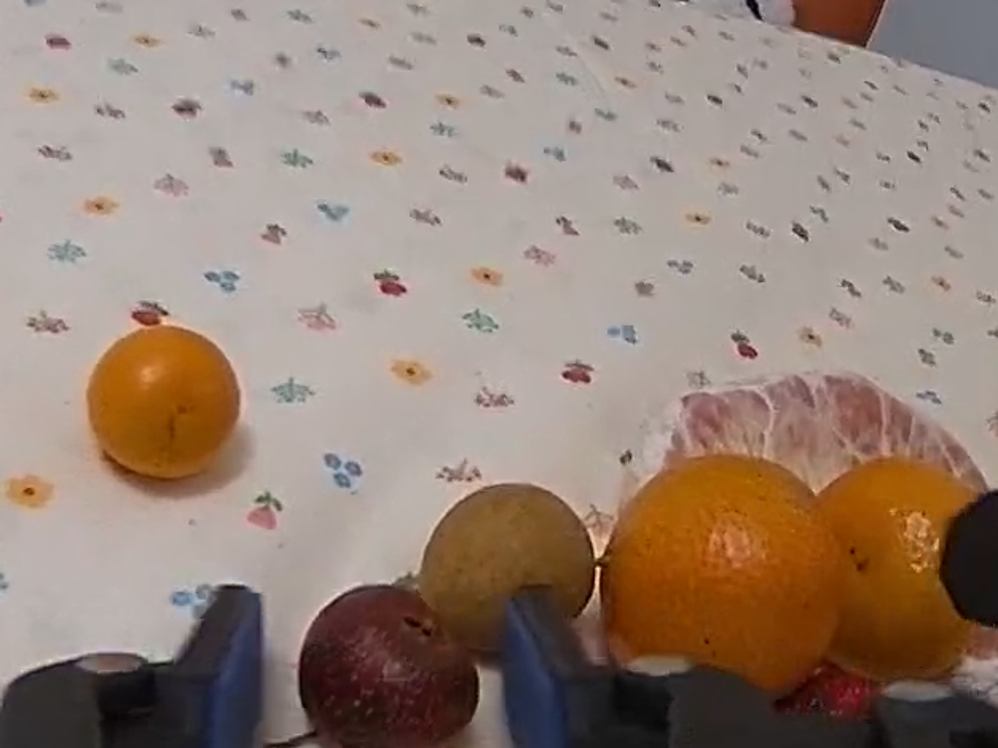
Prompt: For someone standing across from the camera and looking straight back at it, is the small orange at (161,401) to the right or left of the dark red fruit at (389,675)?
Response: Right.

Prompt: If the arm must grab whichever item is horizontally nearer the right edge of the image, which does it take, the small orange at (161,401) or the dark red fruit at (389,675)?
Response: The dark red fruit.

